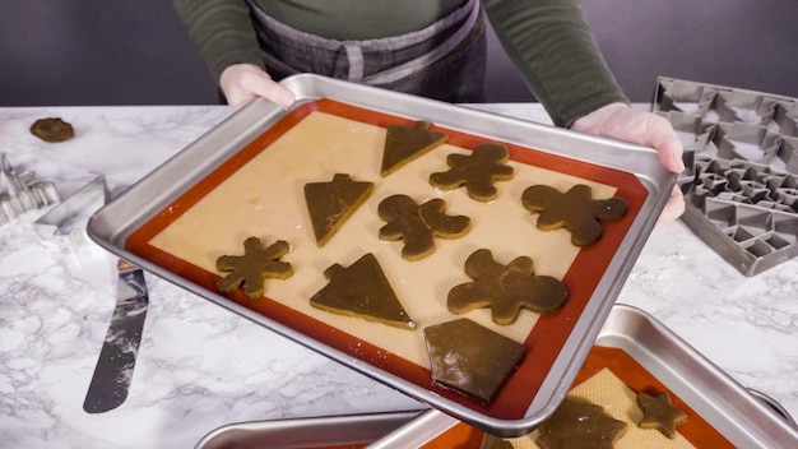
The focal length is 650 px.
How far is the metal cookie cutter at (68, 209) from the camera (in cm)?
109.7
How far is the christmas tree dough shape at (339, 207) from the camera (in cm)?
80.6
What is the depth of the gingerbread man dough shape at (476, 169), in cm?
82.8
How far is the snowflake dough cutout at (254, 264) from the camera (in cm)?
72.2
